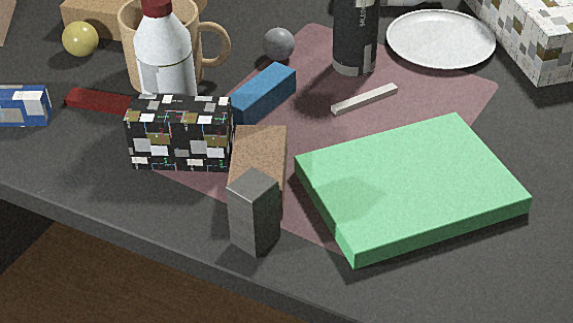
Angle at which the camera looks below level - 42°
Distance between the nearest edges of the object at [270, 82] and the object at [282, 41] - 32mm
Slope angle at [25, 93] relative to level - 1°
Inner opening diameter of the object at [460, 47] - 130mm
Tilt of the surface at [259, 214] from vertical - 0°
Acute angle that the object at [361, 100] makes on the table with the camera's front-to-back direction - 61°
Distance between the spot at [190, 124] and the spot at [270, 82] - 141mm
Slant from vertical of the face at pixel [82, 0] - 90°
